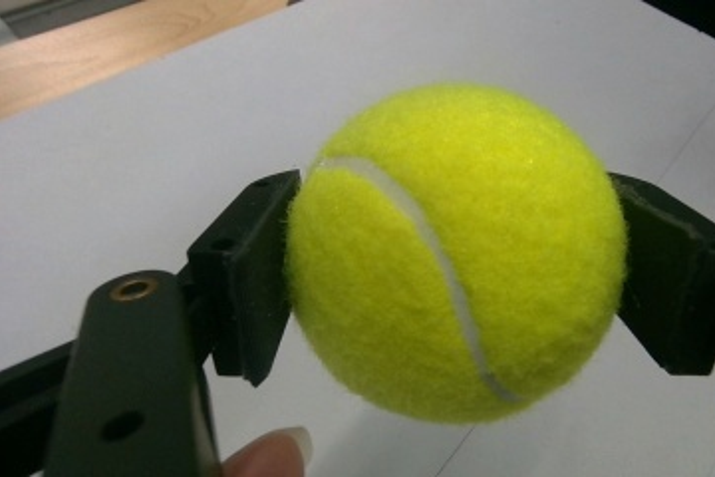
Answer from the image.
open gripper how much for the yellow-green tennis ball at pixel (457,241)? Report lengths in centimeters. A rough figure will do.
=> 6
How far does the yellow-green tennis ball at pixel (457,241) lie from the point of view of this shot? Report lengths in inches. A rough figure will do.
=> 3
